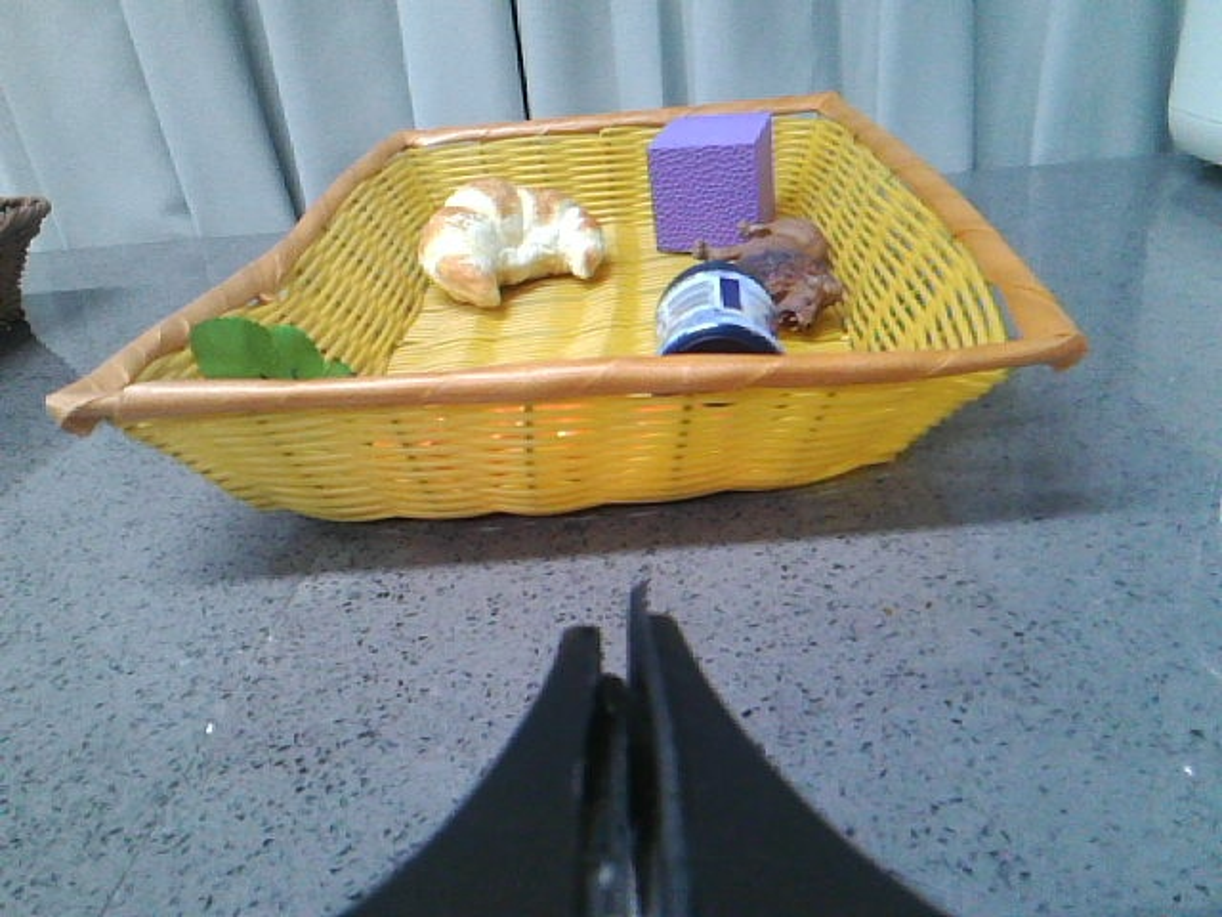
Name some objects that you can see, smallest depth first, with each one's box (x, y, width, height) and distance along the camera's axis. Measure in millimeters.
yellow basket: [48, 94, 1037, 426], 258 mm
green leaf: [191, 317, 164, 63], 293 mm
dark blue can: [657, 260, 126, 95], 328 mm
croissant: [418, 178, 187, 130], 491 mm
purple cube: [647, 113, 128, 139], 507 mm
white container: [1169, 0, 53, 164], 585 mm

